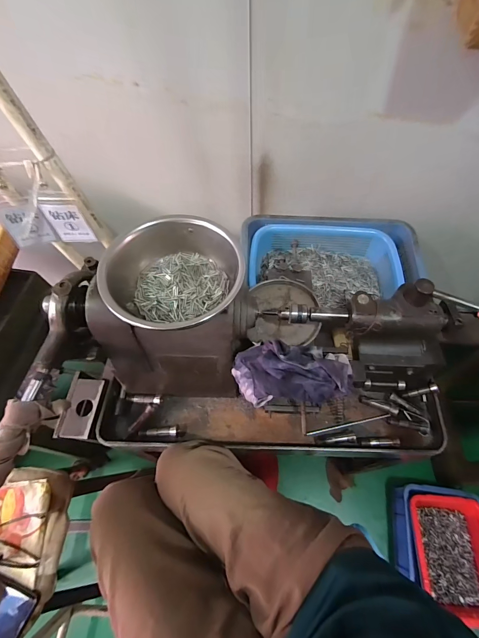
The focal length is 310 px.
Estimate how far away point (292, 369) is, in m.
0.434
